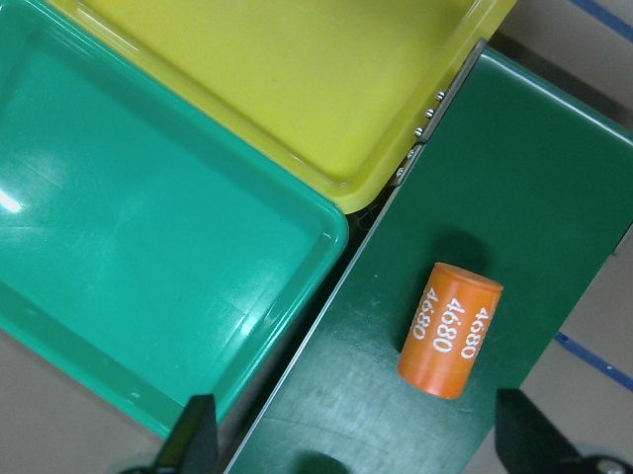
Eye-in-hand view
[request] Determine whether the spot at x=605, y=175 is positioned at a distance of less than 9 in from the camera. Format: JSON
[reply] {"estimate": false}
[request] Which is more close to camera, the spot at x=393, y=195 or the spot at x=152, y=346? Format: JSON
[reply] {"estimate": "spot at x=393, y=195"}
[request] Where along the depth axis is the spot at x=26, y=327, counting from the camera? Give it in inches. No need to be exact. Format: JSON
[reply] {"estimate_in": 16}
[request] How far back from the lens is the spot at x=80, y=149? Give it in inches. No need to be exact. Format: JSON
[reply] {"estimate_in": 15}
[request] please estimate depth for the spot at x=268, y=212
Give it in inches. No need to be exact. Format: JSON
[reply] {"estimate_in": 15}
